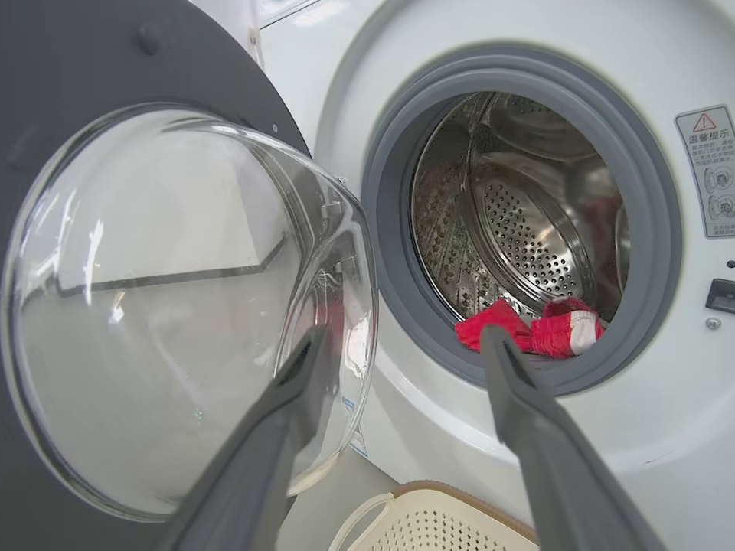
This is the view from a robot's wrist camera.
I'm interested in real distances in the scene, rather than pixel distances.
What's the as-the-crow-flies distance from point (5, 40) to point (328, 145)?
approximately 31.8 centimetres

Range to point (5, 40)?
approximately 15.6 centimetres

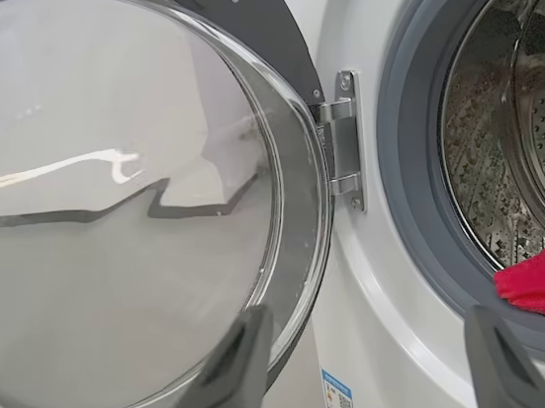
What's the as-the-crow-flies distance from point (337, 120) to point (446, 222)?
approximately 14.9 centimetres

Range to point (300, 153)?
approximately 44.9 centimetres

